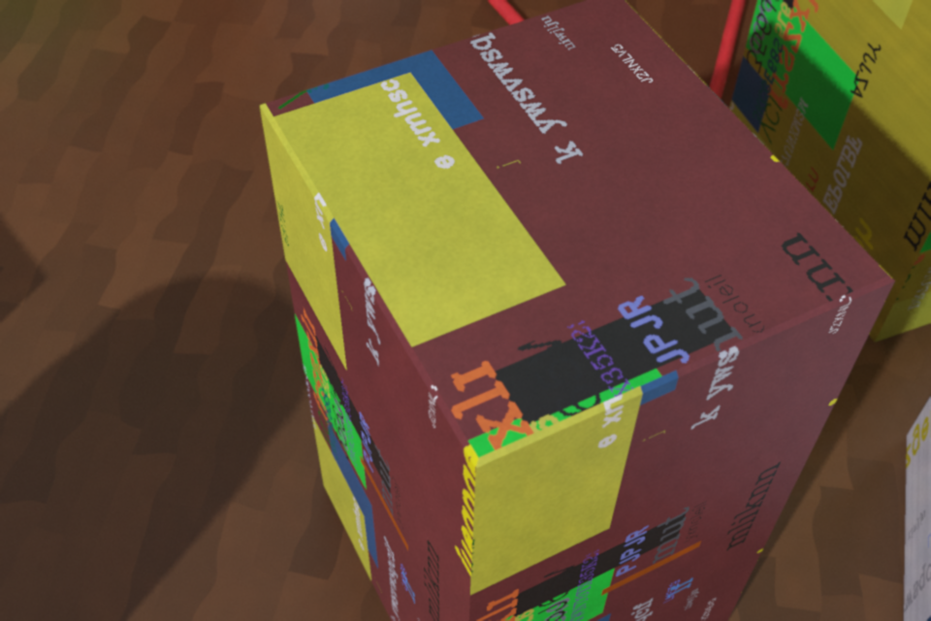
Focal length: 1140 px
**Question:** Camera-to-pixel x=892, y=263 range? (Unit: m) Number only.
**Answer:** 0.303

**Question:** what's the gap in depth from pixel x=679, y=253 to pixel x=298, y=468
(Unit: m) Number only.
**Answer:** 0.125

**Question:** By how much does the camera's distance to pixel x=766, y=134 exceed its distance to pixel x=548, y=364? (Unit: m) Number only.
**Answer:** 0.187

**Question:** Guess how far pixel x=191, y=359 is from the lens. (Unit: m) Number only.
**Answer:** 0.316

**Question:** Give the 3D distance separating pixel x=892, y=263 and pixel x=191, y=359. (Unit: m) Number only.
**Answer:** 0.192

**Question:** Is pixel x=686, y=590 less than 0.4 meters from the camera? Return a boolean.
**Answer:** True

